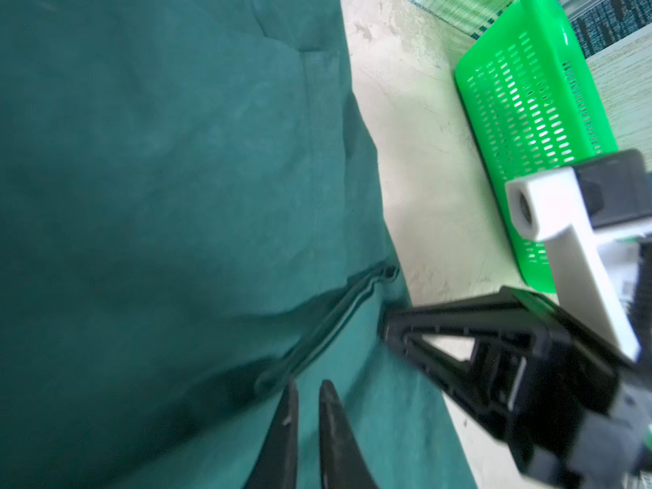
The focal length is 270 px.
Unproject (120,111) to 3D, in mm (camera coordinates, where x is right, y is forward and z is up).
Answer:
(-87, 110, 53)

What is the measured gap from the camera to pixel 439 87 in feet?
1.12

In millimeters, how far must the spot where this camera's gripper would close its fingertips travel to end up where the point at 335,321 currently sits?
60

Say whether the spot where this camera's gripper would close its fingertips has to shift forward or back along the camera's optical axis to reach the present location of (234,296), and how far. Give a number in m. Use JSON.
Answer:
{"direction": "forward", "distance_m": 0.030}

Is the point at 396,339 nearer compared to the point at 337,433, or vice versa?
the point at 337,433

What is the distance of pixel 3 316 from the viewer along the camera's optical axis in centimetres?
8.3

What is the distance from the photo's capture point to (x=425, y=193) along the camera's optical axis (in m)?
0.27

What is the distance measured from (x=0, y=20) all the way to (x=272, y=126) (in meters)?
0.11

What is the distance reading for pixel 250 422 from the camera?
120 millimetres

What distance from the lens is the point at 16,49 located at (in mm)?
92

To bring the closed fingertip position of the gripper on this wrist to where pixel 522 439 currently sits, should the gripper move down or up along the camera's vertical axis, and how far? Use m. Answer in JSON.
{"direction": "down", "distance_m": 0.043}

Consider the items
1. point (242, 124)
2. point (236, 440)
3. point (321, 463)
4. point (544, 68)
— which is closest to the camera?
point (321, 463)

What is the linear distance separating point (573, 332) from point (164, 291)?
206 millimetres

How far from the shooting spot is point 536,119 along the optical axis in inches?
12.25

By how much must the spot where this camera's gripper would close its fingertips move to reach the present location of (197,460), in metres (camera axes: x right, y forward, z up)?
(-0.044, 0.011, -0.031)

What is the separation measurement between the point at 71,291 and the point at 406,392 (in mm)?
182

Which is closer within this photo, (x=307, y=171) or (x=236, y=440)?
(x=236, y=440)

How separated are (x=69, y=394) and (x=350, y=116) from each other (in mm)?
206

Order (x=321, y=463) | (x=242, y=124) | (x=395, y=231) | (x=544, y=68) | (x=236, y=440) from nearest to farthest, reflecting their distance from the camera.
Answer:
(x=321, y=463) → (x=236, y=440) → (x=242, y=124) → (x=395, y=231) → (x=544, y=68)

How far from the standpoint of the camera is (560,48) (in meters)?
0.45

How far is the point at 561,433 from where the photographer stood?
137mm

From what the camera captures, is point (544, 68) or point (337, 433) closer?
point (337, 433)

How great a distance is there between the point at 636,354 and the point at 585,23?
59.1 centimetres

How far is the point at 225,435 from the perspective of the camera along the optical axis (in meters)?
0.11

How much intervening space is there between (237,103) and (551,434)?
21.9 centimetres

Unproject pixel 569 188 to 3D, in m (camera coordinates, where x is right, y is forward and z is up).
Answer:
(0.120, 0.142, 0.026)

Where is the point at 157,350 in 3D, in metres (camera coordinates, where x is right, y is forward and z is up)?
(-0.068, 0.107, -0.040)
